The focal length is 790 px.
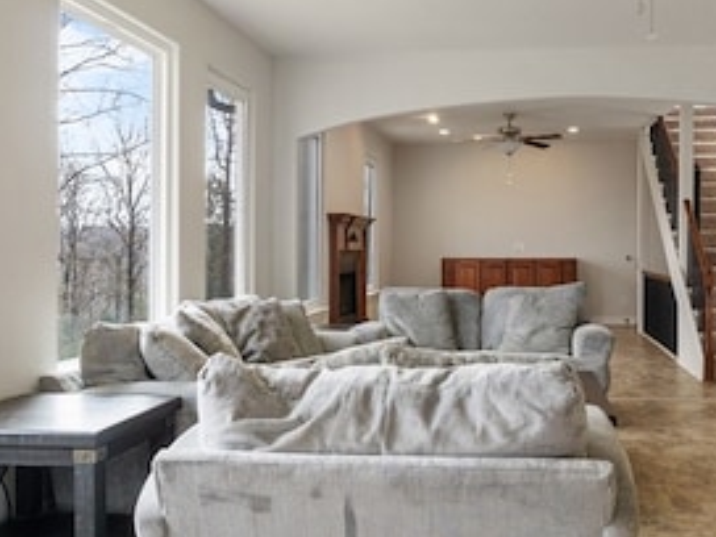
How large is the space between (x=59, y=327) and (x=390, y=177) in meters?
8.26

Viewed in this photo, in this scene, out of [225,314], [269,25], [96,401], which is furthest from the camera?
[269,25]

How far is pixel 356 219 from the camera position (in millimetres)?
8421

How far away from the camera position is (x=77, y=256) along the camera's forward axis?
156 inches

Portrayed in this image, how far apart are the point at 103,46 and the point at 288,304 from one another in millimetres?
1842

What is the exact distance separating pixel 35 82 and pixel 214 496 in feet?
6.71

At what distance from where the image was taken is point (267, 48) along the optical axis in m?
6.14

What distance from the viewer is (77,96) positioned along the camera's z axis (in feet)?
12.8

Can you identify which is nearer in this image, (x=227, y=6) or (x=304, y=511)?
(x=304, y=511)

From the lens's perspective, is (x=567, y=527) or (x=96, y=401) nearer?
(x=567, y=527)

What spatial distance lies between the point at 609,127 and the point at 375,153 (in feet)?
10.2

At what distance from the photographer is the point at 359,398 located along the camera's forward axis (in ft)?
7.06

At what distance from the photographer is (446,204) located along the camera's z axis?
11.8 metres

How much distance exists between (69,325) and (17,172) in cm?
92

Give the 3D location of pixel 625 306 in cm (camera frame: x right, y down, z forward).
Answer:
(393, 54, 1126)

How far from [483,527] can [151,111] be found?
3.37m

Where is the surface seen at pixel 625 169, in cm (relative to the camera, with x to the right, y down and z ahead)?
(396, -147, 1121)

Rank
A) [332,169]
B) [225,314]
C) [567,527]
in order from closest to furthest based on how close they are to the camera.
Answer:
[567,527]
[225,314]
[332,169]

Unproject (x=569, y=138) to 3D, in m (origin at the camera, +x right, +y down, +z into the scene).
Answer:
(3.04, -1.87, 10.87)

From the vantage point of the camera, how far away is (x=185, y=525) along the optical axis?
86.2 inches

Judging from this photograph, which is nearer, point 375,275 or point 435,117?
point 435,117

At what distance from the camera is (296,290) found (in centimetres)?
665

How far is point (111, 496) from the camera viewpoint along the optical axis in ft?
11.0
